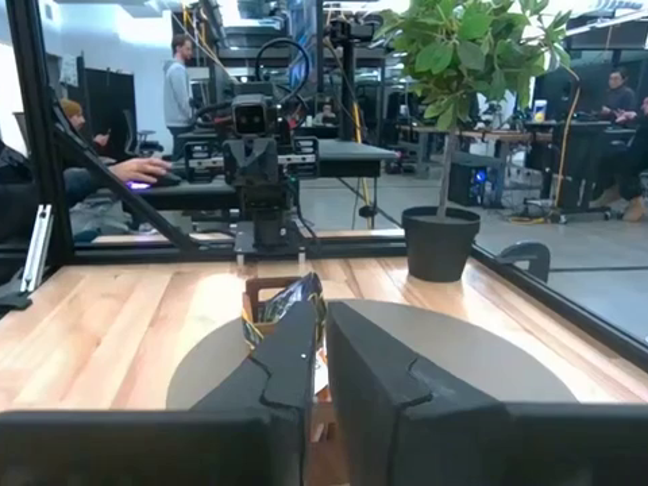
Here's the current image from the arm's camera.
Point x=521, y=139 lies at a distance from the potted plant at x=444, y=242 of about 4.4 m.
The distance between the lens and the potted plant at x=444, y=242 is 0.7 m.
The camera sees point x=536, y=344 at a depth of 0.5 m.
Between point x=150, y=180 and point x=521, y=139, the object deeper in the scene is point x=521, y=139.
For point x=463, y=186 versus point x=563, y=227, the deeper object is point x=463, y=186.
